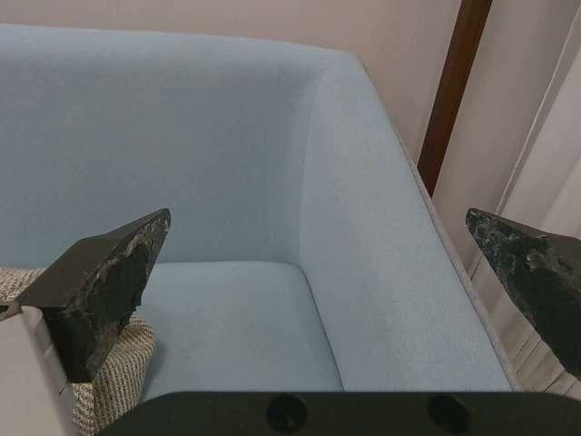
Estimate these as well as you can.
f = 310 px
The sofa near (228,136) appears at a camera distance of 450 millimetres.
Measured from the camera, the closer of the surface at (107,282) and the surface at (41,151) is the surface at (107,282).
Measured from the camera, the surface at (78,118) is 413 millimetres away.
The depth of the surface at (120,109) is 416 millimetres.
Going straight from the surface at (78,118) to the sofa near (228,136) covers 197 millimetres.
